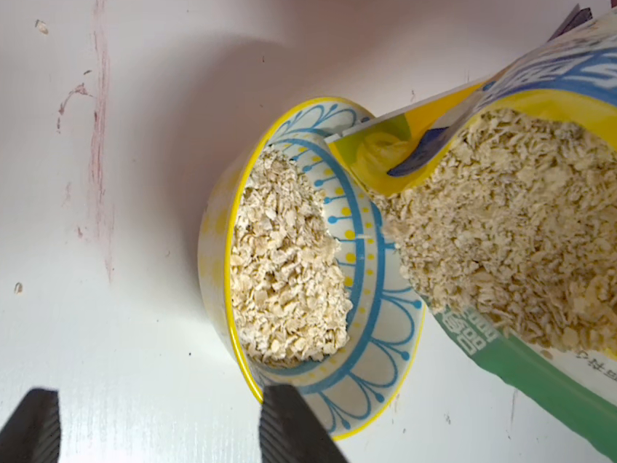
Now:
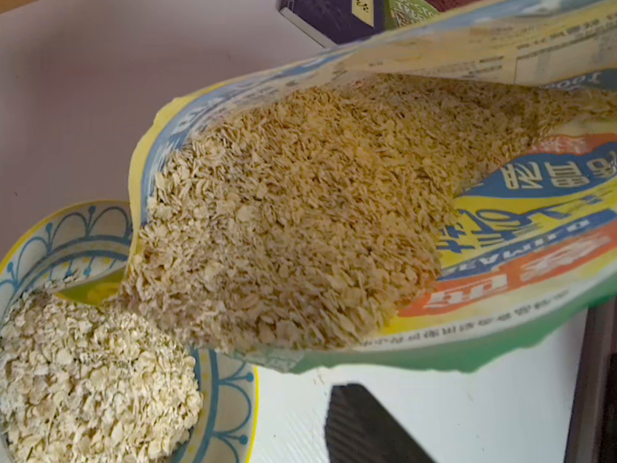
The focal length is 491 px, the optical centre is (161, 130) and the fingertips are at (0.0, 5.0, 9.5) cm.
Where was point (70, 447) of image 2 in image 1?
[251, 289]
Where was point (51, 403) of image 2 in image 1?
[264, 244]
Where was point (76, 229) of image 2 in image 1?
[337, 124]
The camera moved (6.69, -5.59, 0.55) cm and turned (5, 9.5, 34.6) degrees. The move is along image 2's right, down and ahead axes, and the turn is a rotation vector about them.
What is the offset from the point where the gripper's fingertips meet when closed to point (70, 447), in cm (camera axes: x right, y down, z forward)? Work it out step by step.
Match in image 1: (251, 289)
Lens distortion: small
With the camera's turn undone = (251, 289) rotated by (-5, -9.5, -34.6) degrees = (261, 273)
Disparity in x = 261 − 70 = 191 px
Pixels from centre = 261 − 161 = 100 px
Depth = (focal length × move right − pixels from centre × move ahead) ÷ disparity = (491 × 6.69 − 100 × 0.55) ÷ 191 = (3284.79 − 55) ÷ 191 = 3229.79 ÷ 191 = 16.9 cm
Right of the camera ≈ -3.1 cm
Down from the camera ≈ 10.2 cm
Offset = (right, down, depth) − fingertips = (-3.1, 10.2, 16.9) − (0.0, 5.0, 9.5) = (-3.1, 5.2, 7.4) cm
Between the fingers? no
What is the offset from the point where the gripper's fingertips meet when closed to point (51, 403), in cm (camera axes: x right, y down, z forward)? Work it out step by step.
Match in image 1: (264, 244)
Lens distortion: small
With the camera's turn undone = (264, 244) rotated by (-5, -9.5, -34.6) degrees = (245, 229)
Disparity in x = 245 − 51 = 194 px
Pixels from centre = 245 − 161 = 84 px
Depth = (focal length × move right − pixels from centre × move ahead) ÷ disparity = (491 × 6.69 − 84 × 0.55) ÷ 194 = (3284.79 − 46.2) ÷ 194 = 3238.59 ÷ 194 = 16.7 cm
Right of the camera ≈ -3.7 cm
Down from the camera ≈ 8.7 cm
Offset = (right, down, depth) − fingertips = (-3.7, 8.7, 16.7) − (0.0, 5.0, 9.5) = (-3.7, 3.7, 7.2) cm
Between the fingers? no
